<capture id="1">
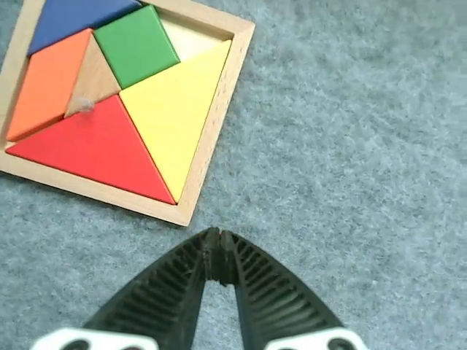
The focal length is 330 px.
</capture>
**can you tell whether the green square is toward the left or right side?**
Left.

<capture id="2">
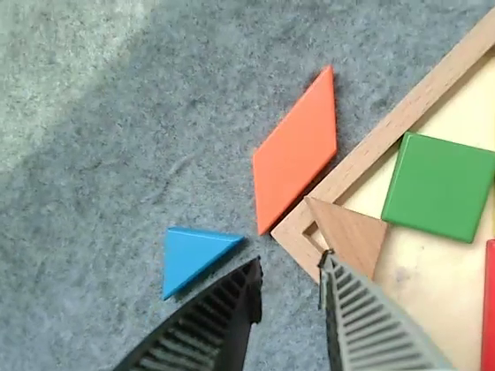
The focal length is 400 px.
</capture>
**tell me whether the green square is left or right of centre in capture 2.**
Right.

